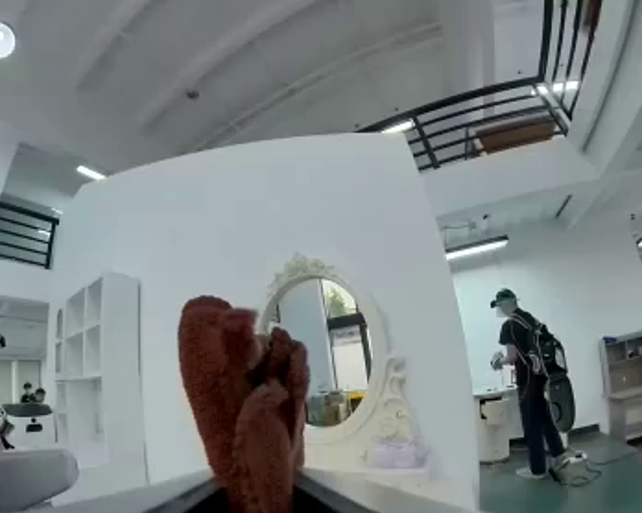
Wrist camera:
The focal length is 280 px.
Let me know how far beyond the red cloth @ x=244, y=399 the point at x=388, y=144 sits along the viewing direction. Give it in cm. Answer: Roughly 104.6cm.
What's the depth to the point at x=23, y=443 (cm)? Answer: Its depth is about 113.1cm.
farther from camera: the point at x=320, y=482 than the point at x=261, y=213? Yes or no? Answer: No.
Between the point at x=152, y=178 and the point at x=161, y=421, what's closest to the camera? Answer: The point at x=161, y=421 is closest.
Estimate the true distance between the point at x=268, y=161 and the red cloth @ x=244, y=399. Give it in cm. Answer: Roughly 138.7cm in a straight line.
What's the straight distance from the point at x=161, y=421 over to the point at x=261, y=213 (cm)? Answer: roughly 119.8cm
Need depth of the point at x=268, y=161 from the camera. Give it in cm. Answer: Somewhere near 135.4cm.
